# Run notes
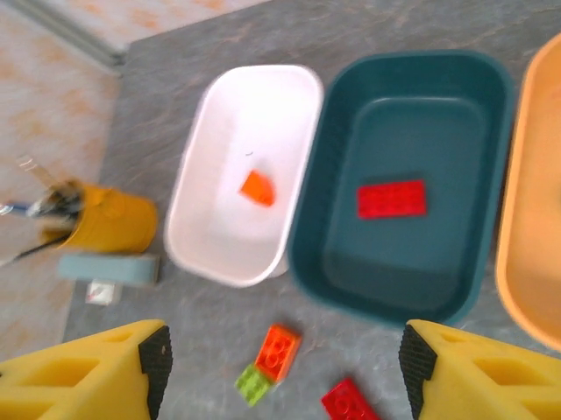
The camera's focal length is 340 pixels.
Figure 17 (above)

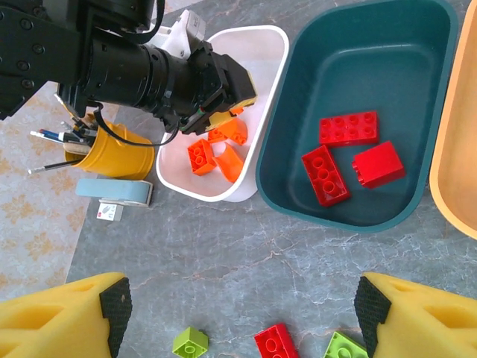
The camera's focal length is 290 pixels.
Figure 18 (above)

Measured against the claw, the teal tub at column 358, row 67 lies right.
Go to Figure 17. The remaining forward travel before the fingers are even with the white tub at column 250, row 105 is 39.3 cm.
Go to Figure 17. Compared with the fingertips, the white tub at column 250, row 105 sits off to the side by 4.5 cm left.
